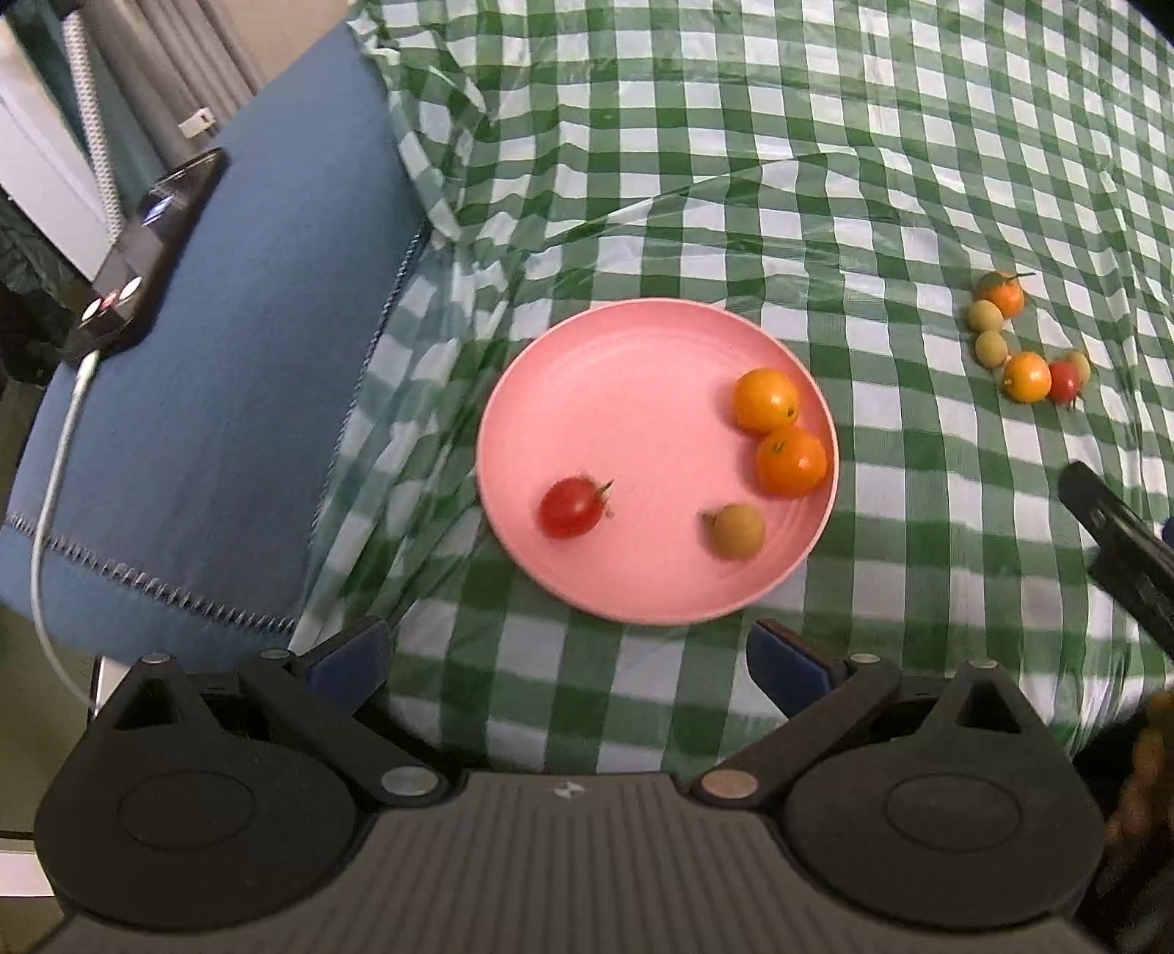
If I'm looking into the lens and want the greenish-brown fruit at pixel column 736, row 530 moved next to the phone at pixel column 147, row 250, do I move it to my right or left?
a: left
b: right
b
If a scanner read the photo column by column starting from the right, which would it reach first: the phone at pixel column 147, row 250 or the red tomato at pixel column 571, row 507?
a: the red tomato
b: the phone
a
